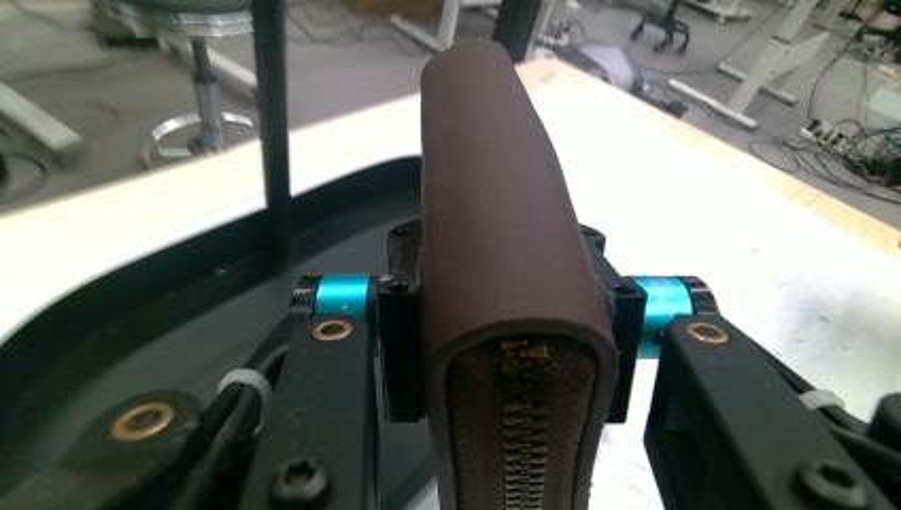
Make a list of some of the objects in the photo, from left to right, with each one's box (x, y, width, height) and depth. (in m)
- black tray: [0, 157, 434, 351]; 0.218 m
- black office chair: [631, 0, 60, 55]; 2.987 m

